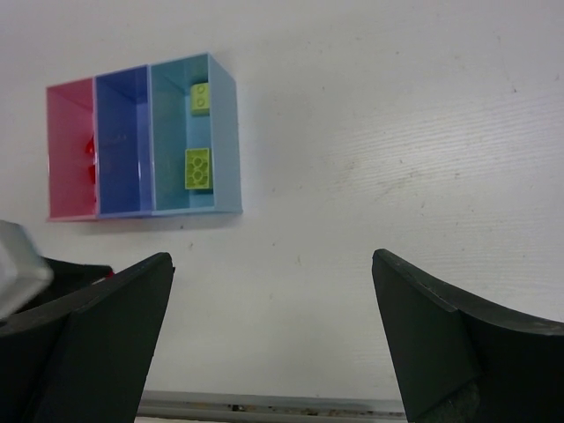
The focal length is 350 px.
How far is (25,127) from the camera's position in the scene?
515mm

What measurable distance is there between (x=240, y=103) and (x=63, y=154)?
0.23 m

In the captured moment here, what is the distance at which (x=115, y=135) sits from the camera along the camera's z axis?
1.365 ft

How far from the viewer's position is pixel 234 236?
1.369 feet

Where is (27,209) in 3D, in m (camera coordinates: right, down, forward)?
(-0.378, -0.007, 0.509)

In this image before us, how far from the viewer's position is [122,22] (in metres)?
0.47

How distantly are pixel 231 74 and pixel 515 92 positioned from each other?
0.31 metres

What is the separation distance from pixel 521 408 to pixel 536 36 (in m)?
0.40

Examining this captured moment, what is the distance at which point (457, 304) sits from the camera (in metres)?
0.09

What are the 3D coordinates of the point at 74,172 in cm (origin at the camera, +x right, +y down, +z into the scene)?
(-26.7, -5.3, 44.0)

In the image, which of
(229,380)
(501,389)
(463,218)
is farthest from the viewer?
(229,380)

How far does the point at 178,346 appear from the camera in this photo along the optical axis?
43.4 centimetres

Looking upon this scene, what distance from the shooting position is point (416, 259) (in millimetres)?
361

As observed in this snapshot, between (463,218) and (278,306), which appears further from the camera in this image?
(278,306)

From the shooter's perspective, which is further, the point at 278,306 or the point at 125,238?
the point at 125,238

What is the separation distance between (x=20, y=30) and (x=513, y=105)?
2.214 feet

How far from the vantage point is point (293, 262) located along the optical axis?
397mm

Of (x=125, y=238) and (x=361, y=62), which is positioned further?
(x=125, y=238)

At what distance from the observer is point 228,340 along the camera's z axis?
0.42m

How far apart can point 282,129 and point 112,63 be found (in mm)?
268

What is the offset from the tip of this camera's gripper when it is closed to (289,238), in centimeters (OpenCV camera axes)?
(1.2, 0.9, 25.0)

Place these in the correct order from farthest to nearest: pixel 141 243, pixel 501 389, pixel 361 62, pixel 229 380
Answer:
pixel 141 243
pixel 229 380
pixel 361 62
pixel 501 389

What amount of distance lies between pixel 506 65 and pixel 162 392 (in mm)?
540

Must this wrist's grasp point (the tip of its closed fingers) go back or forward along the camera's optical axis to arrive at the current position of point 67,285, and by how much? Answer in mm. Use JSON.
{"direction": "forward", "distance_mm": 125}

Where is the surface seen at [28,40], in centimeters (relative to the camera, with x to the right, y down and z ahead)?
(-38.4, -26.1, 51.8)

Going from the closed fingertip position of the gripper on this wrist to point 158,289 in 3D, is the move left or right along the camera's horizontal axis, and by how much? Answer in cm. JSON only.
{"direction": "left", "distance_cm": 4.3}

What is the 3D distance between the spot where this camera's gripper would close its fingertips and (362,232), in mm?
245
